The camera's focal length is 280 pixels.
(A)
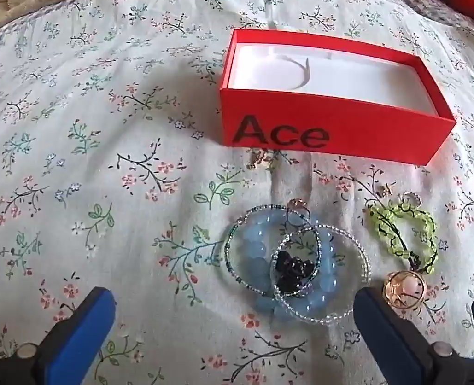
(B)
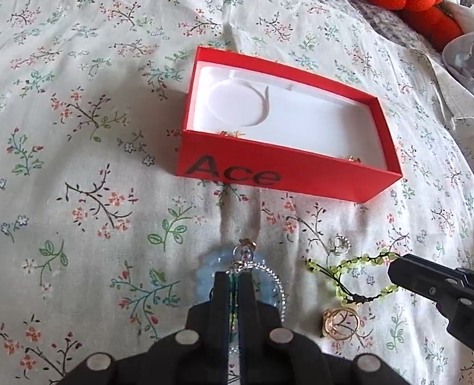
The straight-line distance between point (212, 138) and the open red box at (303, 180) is 3 inches.
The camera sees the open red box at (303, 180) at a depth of 9 inches.
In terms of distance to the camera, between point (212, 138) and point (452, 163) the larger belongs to point (452, 163).
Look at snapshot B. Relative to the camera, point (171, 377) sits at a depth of 2 inches.
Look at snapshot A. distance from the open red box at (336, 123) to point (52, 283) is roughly 9 inches
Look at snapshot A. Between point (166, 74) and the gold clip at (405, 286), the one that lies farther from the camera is point (166, 74).
